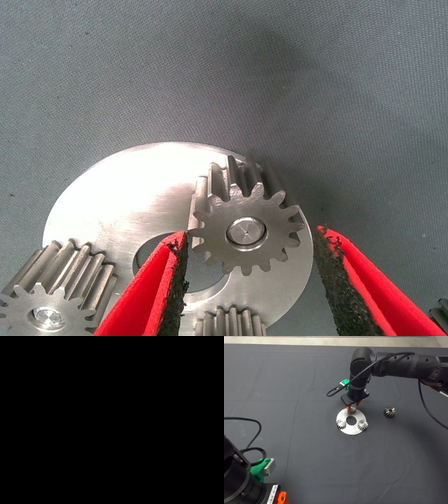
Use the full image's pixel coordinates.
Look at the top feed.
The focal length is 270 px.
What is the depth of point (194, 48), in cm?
10.4
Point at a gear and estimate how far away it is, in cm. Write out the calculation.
Pixel: (246, 228)
Endpoints: (191, 209), (303, 224)
Size in pixels = sqrt((303 - 191)**2 + (224 - 209)**2) = 113 px
Actual size ~ 4.0 cm
Distance = focal length * actual size / size in pixels = 270 * 4.0 / 113 = 9.6 cm
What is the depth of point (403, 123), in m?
0.122
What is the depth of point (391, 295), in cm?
6.1
